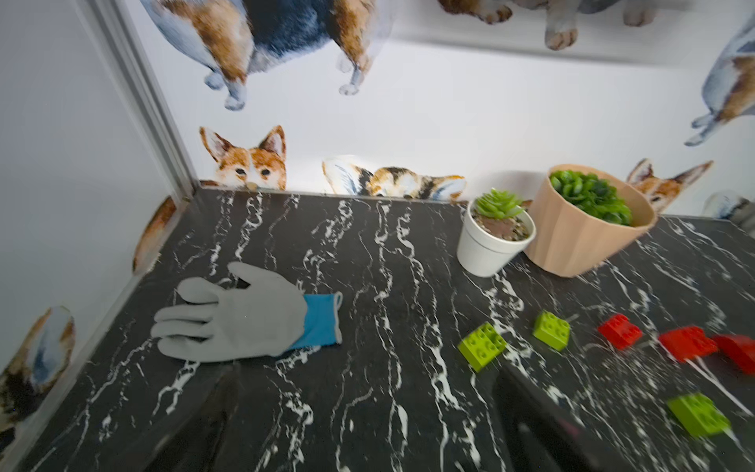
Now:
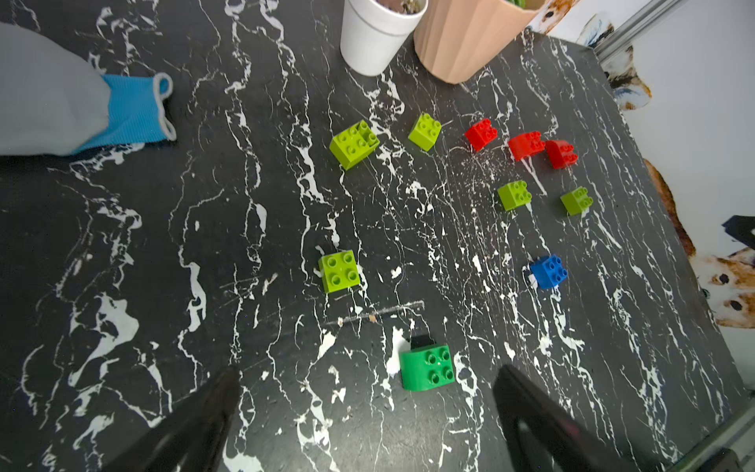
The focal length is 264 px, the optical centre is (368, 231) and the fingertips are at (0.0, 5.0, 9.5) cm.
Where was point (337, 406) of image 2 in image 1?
out of view
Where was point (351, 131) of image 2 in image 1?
[478, 333]
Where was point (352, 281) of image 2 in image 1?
out of view
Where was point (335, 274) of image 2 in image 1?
out of view
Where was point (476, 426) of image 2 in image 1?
out of view
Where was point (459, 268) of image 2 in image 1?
out of view
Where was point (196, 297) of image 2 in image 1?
out of view
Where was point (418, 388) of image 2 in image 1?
out of view
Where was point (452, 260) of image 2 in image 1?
out of view
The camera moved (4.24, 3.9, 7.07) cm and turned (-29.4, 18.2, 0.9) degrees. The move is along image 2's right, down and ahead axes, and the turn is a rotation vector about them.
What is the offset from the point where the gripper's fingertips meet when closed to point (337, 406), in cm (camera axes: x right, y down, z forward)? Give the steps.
In image 1: out of view, so can't triangulate
Estimated depth ≈ 23.2 cm
Right of the camera ≈ -2.7 cm
Down from the camera ≈ 14.4 cm
From the fingertips = (right, down, depth) - fingertips = (-2.7, 14.4, 23.2) - (0.0, 5.0, 9.5) = (-2.7, 9.4, 13.7) cm
Would the fingertips close on that exact spot? no
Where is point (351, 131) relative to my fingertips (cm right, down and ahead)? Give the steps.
In image 1: (478, 333)
Lens distortion: small, but non-square pixels can throw off triangulation
Estimated depth ≈ 29.2 cm
Right of the camera ≈ -1.9 cm
Down from the camera ≈ -10.4 cm
From the fingertips = (right, down, depth) - fingertips = (-1.9, -10.4, 29.2) - (0.0, 5.0, 9.5) = (-1.9, -15.4, 19.7) cm
Would the fingertips close on that exact spot? no
